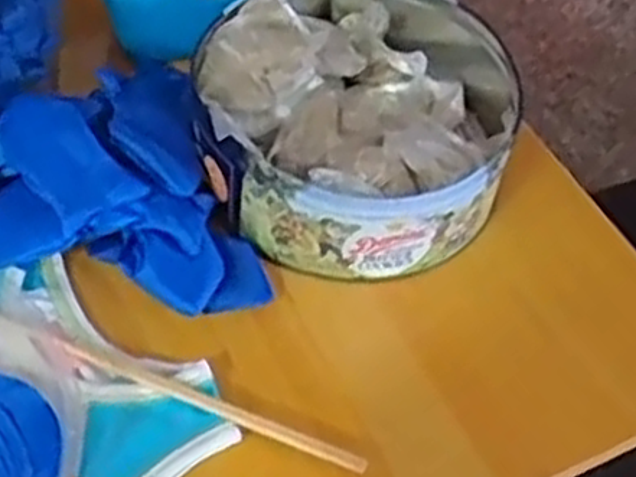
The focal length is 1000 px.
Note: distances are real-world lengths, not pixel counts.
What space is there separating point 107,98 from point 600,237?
11.89 inches

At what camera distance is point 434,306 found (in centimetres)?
56.6

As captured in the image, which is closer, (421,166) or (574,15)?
(421,166)

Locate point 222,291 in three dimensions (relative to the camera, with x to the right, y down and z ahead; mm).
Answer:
(-51, 29, 541)

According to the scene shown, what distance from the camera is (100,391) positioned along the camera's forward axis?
19.85 inches

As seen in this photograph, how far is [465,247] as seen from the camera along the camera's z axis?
577 millimetres

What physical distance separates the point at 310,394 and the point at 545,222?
0.601 feet

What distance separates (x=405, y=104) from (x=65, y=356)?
25.3cm

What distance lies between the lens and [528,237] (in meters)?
0.592

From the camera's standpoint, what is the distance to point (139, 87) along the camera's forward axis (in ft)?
1.987

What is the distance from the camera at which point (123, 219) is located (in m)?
0.531

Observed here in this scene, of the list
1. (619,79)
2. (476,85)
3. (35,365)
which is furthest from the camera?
(619,79)

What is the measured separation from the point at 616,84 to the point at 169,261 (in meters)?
0.965

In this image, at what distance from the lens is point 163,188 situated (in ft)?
1.800

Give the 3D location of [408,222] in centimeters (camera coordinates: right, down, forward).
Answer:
(4.8, -0.8, 53.4)

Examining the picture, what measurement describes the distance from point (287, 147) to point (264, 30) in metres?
0.090

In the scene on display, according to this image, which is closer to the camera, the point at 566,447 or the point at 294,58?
the point at 566,447

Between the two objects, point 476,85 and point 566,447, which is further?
point 476,85

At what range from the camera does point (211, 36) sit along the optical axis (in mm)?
595

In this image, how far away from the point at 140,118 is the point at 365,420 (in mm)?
216

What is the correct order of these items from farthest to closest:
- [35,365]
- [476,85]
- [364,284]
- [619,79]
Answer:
1. [619,79]
2. [476,85]
3. [364,284]
4. [35,365]

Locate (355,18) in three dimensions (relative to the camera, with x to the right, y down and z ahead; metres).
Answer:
(0.024, -0.141, 0.638)

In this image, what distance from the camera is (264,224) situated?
1.810ft
